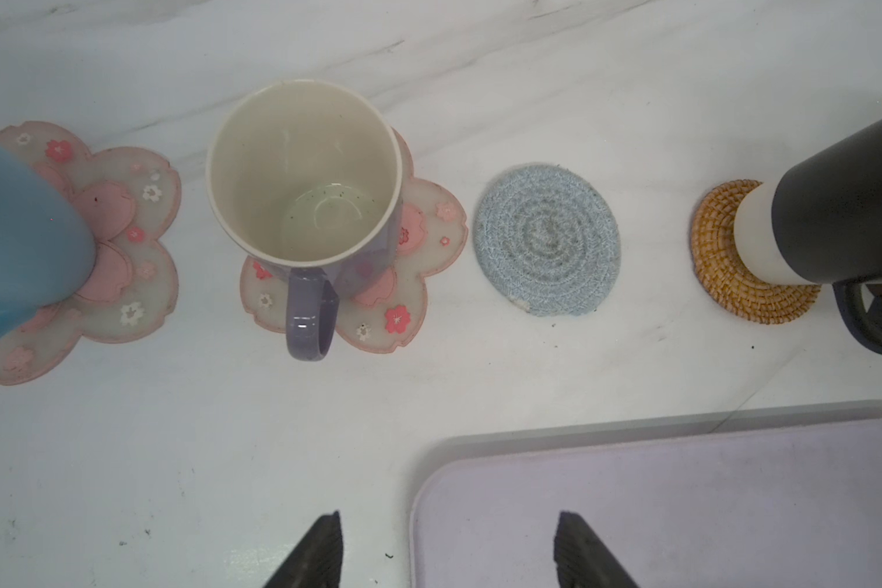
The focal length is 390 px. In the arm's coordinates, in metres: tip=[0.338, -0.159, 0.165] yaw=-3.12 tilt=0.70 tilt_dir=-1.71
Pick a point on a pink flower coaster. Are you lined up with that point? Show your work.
Pink flower coaster: at (430, 230)
Spot straight below the gripper: (419, 459)
Gap right in the image ≈ 0.006 m
Gap up in the image ≈ 0.142 m
Image right, in the arm's axes = (cos(yaw), sin(yaw)) = (cos(-3.12), sin(-3.12)) = (-1.000, -0.022)
Image up, in the arm's axes = (-sin(yaw), cos(yaw)) = (0.022, -1.000)
Move = gap right × image right + gap up × image up = 0.006 × (-1.000, -0.022) + 0.142 × (0.022, -1.000) = (-0.003, -0.142) m
Goal = tip + move = (0.338, -0.159) + (-0.003, -0.142) = (0.335, -0.301) m
Distance to move = √((-0.003)² + (-0.142)²) = 0.142 m
Lined up (within 0.02 m)? 0.142 ≥ 0.02, so no
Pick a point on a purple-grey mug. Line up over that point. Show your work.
Purple-grey mug: at (305, 176)
Spot straight below the gripper: (419, 459)
Gap right in the image ≈ -0.075 m
Gap up in the image ≈ 0.163 m
Image right, in the arm's axes = (cos(yaw), sin(yaw)) = (cos(-3.12), sin(-3.12)) = (-1.000, -0.022)
Image up, in the arm's axes = (-sin(yaw), cos(yaw)) = (0.022, -1.000)
Move = gap right × image right + gap up × image up = -0.075 × (-1.000, -0.022) + 0.163 × (0.022, -1.000) = (0.079, -0.161) m
Goal = tip + move = (0.338, -0.159) + (0.079, -0.161) = (0.417, -0.320) m
Distance to move = √(0.079² + (-0.161)²) = 0.179 m
Lined up already (within 0.02 m)? 0.179 ≥ 0.02, so no
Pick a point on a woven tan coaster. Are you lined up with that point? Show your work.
Woven tan coaster: at (720, 266)
Spot straight below the gripper: (419, 459)
Gap right in the image ≈ 0.220 m
Gap up in the image ≈ 0.125 m
Image right, in the arm's axes = (cos(yaw), sin(yaw)) = (cos(-3.12), sin(-3.12)) = (-1.000, -0.022)
Image up, in the arm's axes = (-sin(yaw), cos(yaw)) = (0.022, -1.000)
Move = gap right × image right + gap up × image up = 0.220 × (-1.000, -0.022) + 0.125 × (0.022, -1.000) = (-0.217, -0.130) m
Goal = tip + move = (0.338, -0.159) + (-0.217, -0.130) = (0.121, -0.289) m
Distance to move = √((-0.217)² + (-0.130)²) = 0.253 m
Lined up (within 0.02 m)? 0.253 ≥ 0.02, so no
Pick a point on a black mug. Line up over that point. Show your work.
Black mug: at (877, 199)
Spot straight below the gripper: (419, 459)
Gap right in the image ≈ 0.215 m
Gap up in the image ≈ 0.121 m
Image right, in the arm's axes = (cos(yaw), sin(yaw)) = (cos(-3.12), sin(-3.12)) = (-1.000, -0.022)
Image up, in the arm's axes = (-sin(yaw), cos(yaw)) = (0.022, -1.000)
Move = gap right × image right + gap up × image up = 0.215 × (-1.000, -0.022) + 0.121 × (0.022, -1.000) = (-0.212, -0.126) m
Goal = tip + move = (0.338, -0.159) + (-0.212, -0.126) = (0.126, -0.285) m
Distance to move = √((-0.212)² + (-0.126)²) = 0.247 m
Lined up already (within 0.02 m)? 0.247 ≥ 0.02, so no
